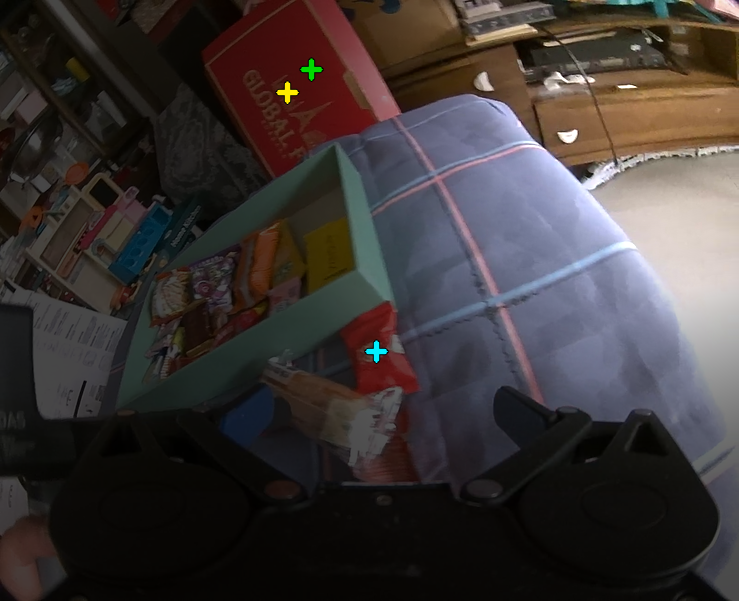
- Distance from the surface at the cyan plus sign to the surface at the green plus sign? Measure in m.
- 0.616 m
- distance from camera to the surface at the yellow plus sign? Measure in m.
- 0.596 m
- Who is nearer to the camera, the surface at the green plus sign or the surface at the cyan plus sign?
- the surface at the cyan plus sign
